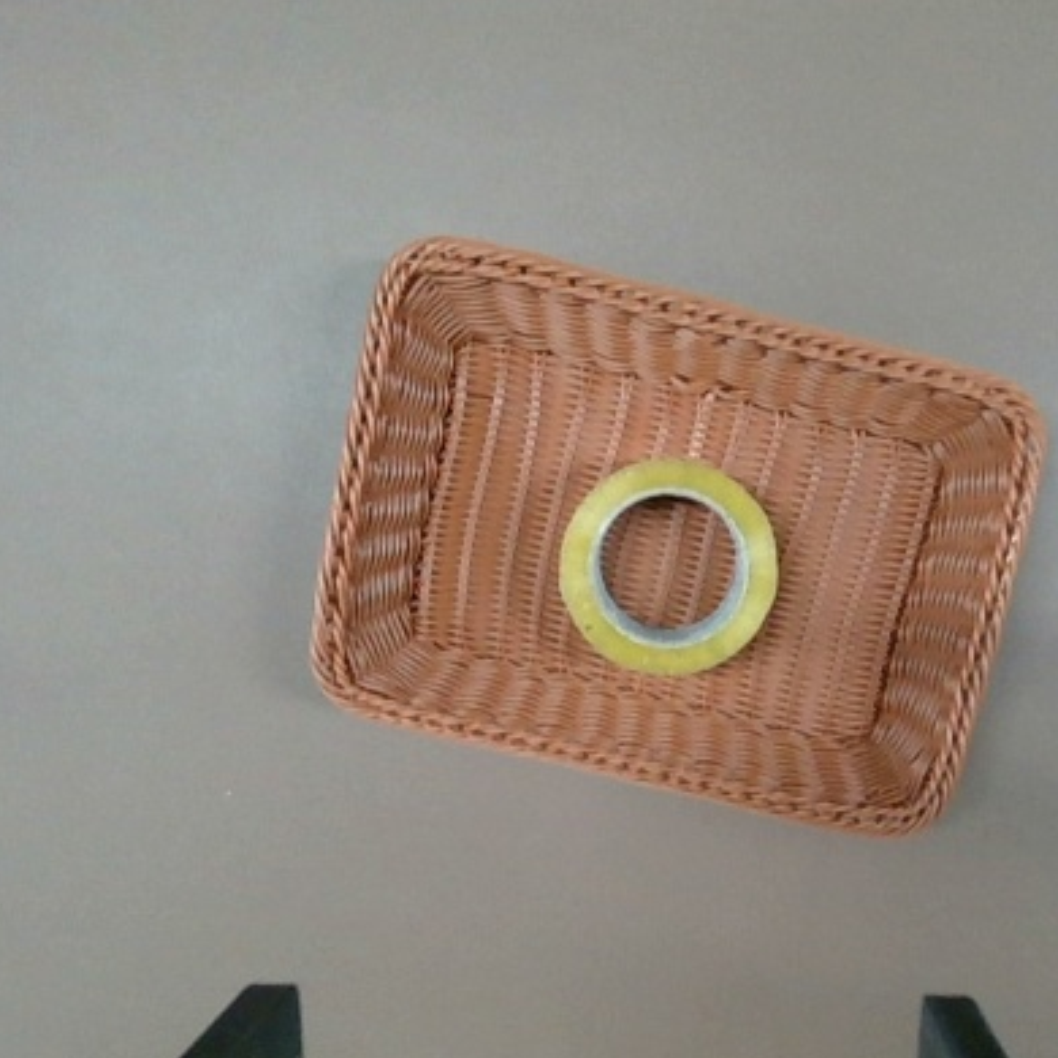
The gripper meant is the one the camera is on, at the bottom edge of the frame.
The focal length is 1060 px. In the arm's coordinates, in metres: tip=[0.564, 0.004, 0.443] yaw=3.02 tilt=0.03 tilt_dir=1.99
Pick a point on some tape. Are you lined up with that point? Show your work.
Tape: pixel (684, 649)
Going straight down, the gripper lands at: (649, 675)
Error right in the image ≈ 0.020 m
Error up in the image ≈ 0.021 m
Image right, in the arm's axes = (cos(yaw), sin(yaw)) = (cos(3.02), sin(3.02)) = (-0.993, 0.121)
Image up, in the arm's axes = (-sin(yaw), cos(yaw)) = (-0.121, -0.993)
Move = error right · image right + error up · image up = 0.020 · (-0.993, 0.121) + 0.021 · (-0.121, -0.993) = (-0.022, -0.018) m
Target = tip + move = (0.564, 0.004) + (-0.022, -0.018) = (0.542, -0.014) m
Length of the move = √((-0.022)² + (-0.018)²) = 0.028 m
Lined up (within 0.02 m)? 0.028 ≥ 0.02, so no
